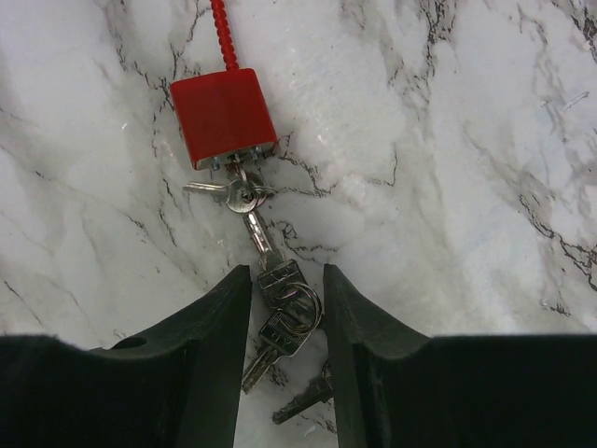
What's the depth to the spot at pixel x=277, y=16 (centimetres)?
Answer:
That's 15.5 cm.
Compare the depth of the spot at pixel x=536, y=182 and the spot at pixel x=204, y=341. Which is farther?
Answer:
The spot at pixel x=536, y=182 is the farther one.
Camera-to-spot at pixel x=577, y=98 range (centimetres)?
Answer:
Maybe 14.5 cm.
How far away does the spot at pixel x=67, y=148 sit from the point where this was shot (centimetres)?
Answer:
Looks like 16.4 cm.
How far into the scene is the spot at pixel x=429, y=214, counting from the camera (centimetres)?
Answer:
I'd estimate 15.0 cm.
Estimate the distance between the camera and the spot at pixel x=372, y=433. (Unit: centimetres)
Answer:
5.4 cm, roughly.
